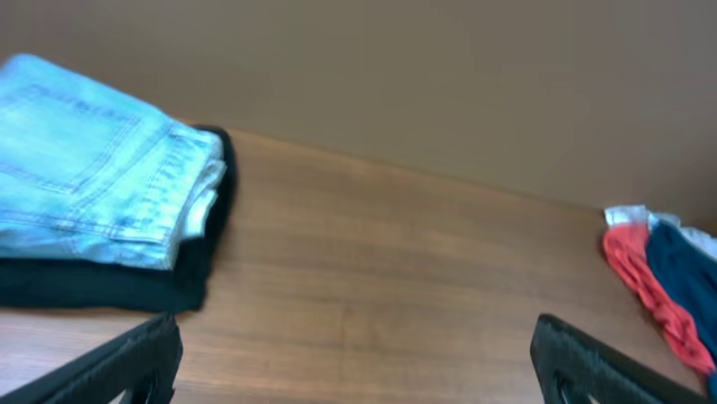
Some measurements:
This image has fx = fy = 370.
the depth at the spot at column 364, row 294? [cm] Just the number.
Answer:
43.5
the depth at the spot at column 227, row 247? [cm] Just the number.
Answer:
42.4
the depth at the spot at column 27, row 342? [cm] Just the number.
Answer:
30.2
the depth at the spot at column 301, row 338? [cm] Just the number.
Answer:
37.5
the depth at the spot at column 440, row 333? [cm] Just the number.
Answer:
42.8
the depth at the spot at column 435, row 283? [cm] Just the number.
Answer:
47.9
